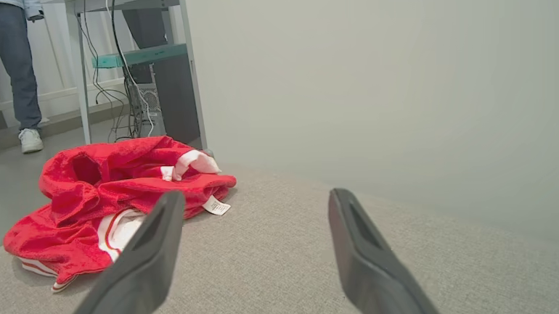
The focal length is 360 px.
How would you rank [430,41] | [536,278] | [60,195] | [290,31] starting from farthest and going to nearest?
1. [290,31]
2. [430,41]
3. [60,195]
4. [536,278]

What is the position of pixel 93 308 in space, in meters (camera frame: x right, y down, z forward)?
(-0.035, 0.029, 0.064)

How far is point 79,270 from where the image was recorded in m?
0.314

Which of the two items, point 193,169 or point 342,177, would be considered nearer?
point 193,169

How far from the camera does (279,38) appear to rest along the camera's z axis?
0.801m

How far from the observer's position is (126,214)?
1.303 ft

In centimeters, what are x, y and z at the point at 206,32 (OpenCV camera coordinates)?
(-19.1, -32.4, 93.0)

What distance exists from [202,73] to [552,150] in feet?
2.607

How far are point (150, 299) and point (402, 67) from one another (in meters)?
0.661

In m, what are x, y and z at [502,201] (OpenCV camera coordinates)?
(0.375, 0.076, 0.628)

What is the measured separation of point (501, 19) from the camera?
0.550m

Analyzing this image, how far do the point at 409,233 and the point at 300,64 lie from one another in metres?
0.505

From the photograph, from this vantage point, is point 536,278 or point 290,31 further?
point 290,31

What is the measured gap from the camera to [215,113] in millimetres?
1017

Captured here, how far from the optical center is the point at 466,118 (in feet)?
2.046

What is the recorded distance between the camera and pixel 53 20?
2.431 metres

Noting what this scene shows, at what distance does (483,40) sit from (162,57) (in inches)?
58.98

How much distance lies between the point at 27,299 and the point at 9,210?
1.375 meters

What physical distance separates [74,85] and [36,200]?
4.849 ft

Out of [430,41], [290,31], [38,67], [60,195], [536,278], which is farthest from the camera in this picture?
[38,67]

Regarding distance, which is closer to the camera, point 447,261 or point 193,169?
point 447,261

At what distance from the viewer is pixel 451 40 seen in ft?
1.966

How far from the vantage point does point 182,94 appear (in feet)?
6.239
